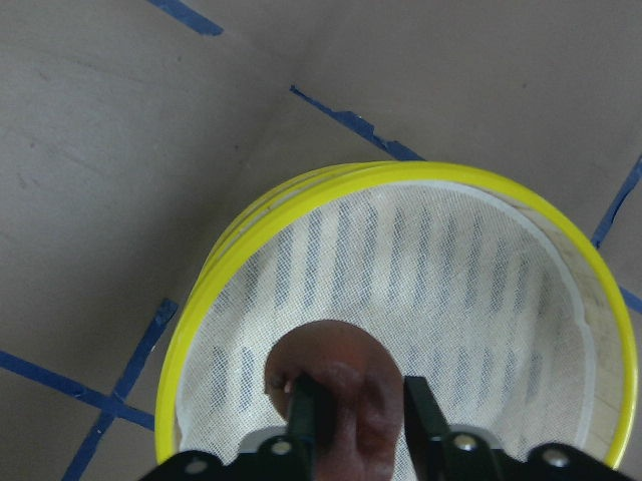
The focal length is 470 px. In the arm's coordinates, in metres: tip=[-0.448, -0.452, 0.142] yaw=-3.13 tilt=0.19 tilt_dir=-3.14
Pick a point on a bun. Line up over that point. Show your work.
Bun: pixel (331, 362)
Going straight down, the gripper lands at: (359, 408)
Offset right in the picture ≈ -0.010 m
Offset up in the picture ≈ 0.017 m
Picture right, in the arm's axes = (cos(yaw), sin(yaw)) = (cos(-3.13), sin(-3.13)) = (-1.000, -0.012)
Picture up, in the arm's axes = (-sin(yaw), cos(yaw)) = (0.012, -1.000)
Move = offset right * picture right + offset up * picture up = -0.010 * (-1.000, -0.012) + 0.017 * (0.012, -1.000) = (0.010, -0.017) m
Goal = tip + move = (-0.448, -0.452) + (0.010, -0.017) = (-0.438, -0.469) m
Length of the move = sqrt(0.010^2 + (-0.017)^2) = 0.01972 m
Lined up already (within 0.02 m)? 0.01972 < 0.02, so yes
